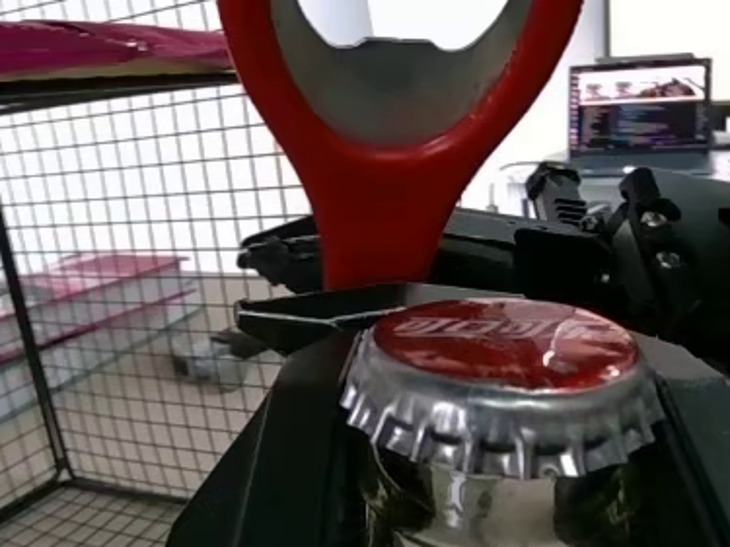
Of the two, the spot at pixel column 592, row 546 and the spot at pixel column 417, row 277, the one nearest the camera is the spot at pixel column 592, row 546.
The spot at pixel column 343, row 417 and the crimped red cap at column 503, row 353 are 1.6cm apart.
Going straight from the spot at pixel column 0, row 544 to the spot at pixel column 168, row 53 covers 28.7cm.
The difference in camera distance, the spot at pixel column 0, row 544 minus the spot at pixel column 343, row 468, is 32.3cm.
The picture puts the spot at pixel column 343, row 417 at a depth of 7.1cm.
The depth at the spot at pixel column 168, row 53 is 22.9cm.
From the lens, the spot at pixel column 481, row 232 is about 14.0cm away.
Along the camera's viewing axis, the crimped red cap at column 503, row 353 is 7.1cm out.
